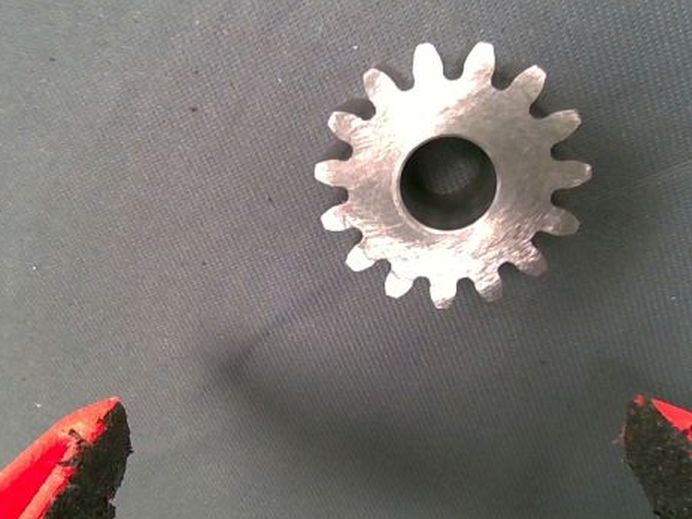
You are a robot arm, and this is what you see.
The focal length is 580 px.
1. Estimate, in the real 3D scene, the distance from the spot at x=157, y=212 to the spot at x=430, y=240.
0.060 m
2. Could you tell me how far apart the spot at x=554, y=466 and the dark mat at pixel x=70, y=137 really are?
0.126 m
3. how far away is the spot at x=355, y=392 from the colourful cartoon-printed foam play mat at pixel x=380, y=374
not in view
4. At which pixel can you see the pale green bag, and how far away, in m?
not in frame
